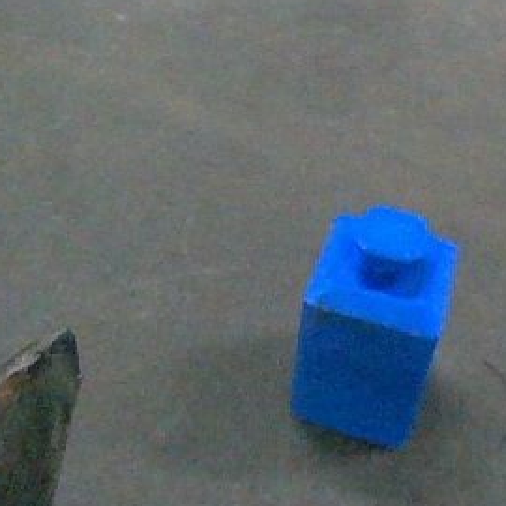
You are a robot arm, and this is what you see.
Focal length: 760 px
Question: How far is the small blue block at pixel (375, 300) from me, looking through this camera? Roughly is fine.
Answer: 25 cm or so.

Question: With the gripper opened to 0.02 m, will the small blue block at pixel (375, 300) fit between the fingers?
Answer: No.

